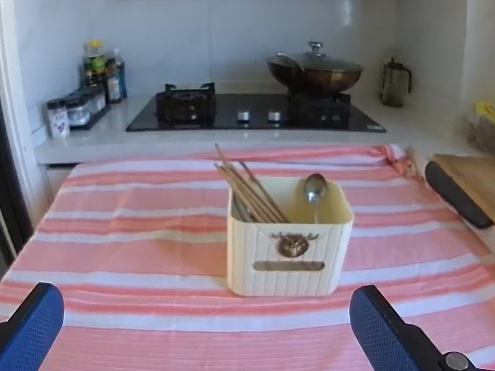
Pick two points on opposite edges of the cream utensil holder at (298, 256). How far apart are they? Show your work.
Actual size ≈ 15.6 cm
Edge pixels: (227, 236), (350, 236)
Size in pixels = 350 - 227 = 123 px
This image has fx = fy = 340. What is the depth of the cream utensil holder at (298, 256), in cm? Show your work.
Depth = focal length · actual size / size in pixels = 340 · 15.6 / 123 = 43.1 cm
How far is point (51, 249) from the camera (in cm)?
56.2
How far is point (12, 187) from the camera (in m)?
0.849
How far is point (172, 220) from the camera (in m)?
0.637
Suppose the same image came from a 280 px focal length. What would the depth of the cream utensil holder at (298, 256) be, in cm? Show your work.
Depth = focal length · actual size / size in pixels = 280 · 15.6 / 123 = 35.5 cm
